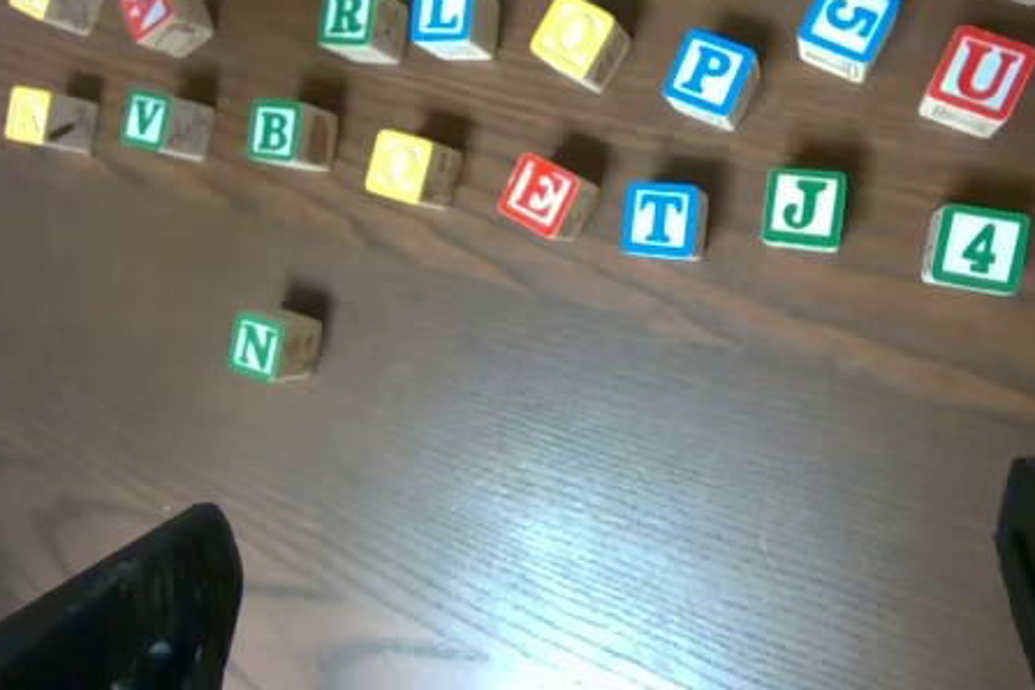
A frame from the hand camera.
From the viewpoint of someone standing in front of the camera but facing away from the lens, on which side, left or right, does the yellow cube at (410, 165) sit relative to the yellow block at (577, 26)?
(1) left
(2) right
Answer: (1) left
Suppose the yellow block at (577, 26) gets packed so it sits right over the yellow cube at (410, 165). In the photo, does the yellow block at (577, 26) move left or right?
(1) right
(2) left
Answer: (2) left
